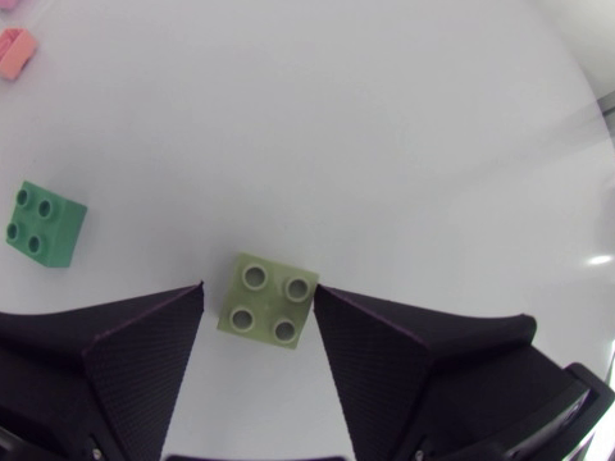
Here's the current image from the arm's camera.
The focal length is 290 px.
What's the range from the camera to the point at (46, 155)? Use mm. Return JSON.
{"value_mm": 102}
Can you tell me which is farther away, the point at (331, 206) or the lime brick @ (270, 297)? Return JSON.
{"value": "point at (331, 206)"}
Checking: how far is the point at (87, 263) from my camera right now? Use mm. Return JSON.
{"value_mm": 105}
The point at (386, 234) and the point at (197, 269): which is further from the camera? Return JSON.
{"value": "point at (386, 234)"}
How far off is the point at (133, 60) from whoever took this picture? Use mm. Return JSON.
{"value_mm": 116}
